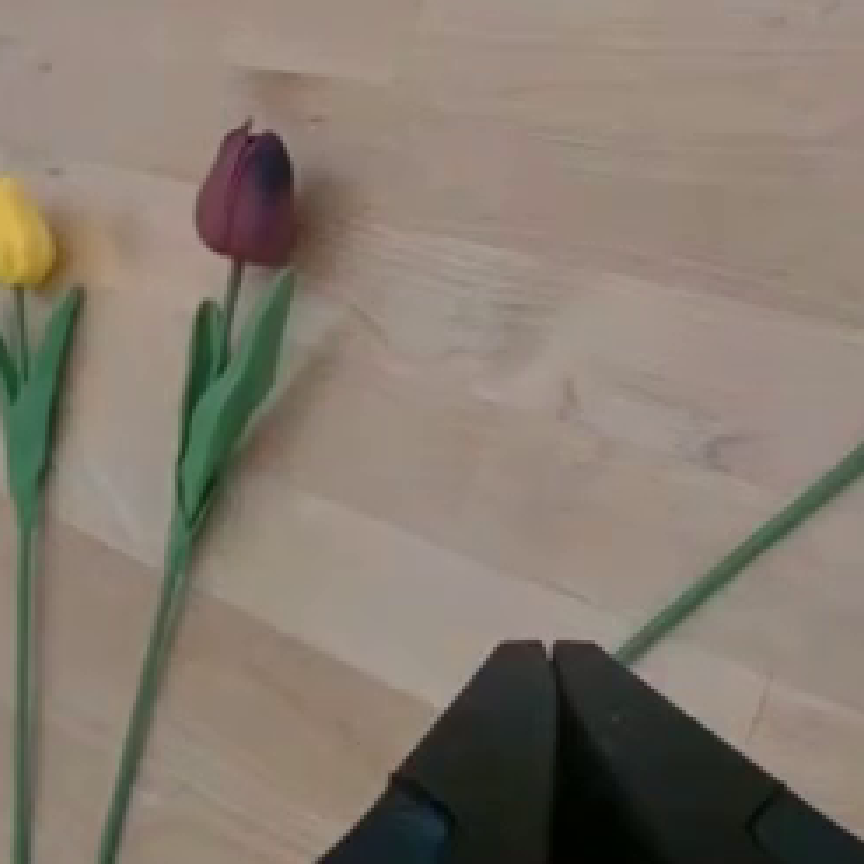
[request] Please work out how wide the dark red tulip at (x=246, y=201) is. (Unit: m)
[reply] 0.031 m
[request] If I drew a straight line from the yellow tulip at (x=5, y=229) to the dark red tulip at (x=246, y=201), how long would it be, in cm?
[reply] It comes to 12.9 cm.
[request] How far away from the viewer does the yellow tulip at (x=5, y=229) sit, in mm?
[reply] It's 446 mm away.
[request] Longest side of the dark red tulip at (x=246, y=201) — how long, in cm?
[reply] 4.5 cm end to end.
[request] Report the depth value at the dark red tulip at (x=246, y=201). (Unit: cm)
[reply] 37.7 cm.
